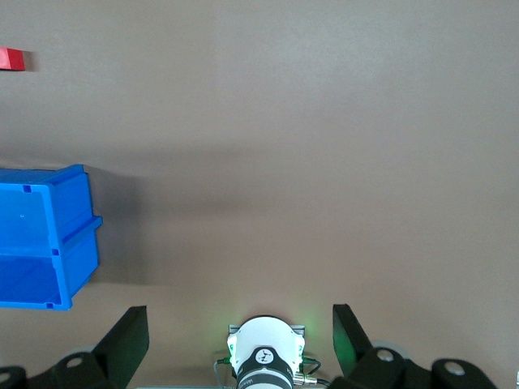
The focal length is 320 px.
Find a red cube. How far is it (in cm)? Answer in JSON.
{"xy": [15, 58], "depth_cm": 57.3}
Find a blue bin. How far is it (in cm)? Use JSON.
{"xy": [49, 223], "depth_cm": 54.3}
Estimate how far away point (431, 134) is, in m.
0.611
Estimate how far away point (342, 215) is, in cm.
67.0
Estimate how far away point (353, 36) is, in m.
0.563
